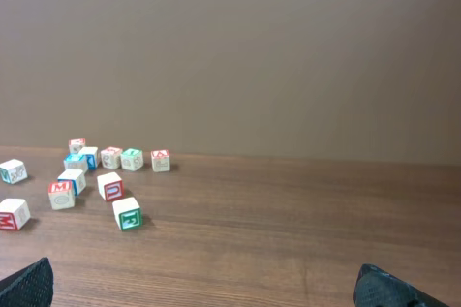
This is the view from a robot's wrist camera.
1. If the photo were cut vertically halfway between the soccer-ball cube at (108, 180) and the cat cube at (12, 214), would the cat cube at (12, 214) be on the left or right piece?
left
2. Copying the photo's arrangement of the soccer-ball cube at (108, 180) and the cat cube at (12, 214) onto a shelf, which side would the soccer-ball cube at (108, 180) occupy, left or right?
right
